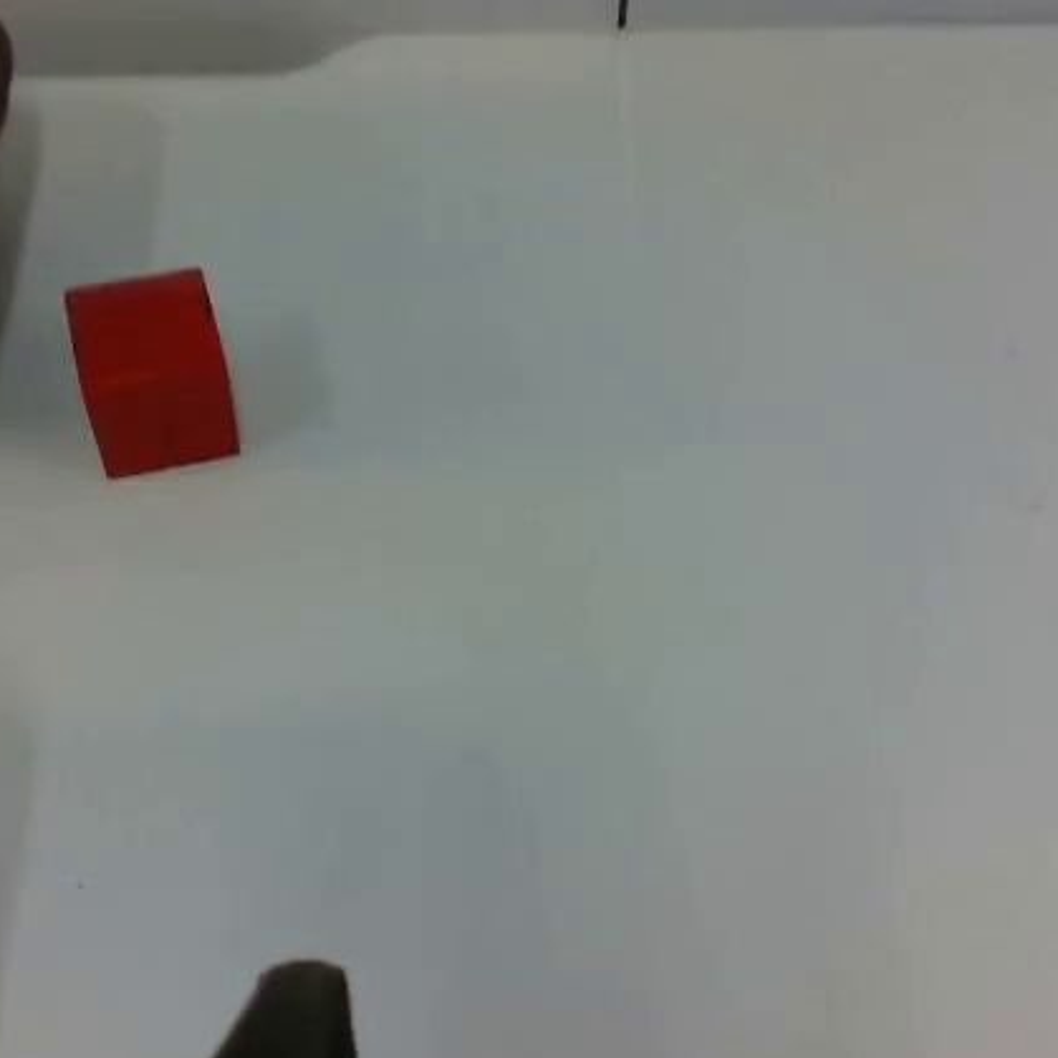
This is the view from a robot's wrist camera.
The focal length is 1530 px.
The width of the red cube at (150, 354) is 0.048 m.
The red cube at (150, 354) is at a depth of 0.519 m.
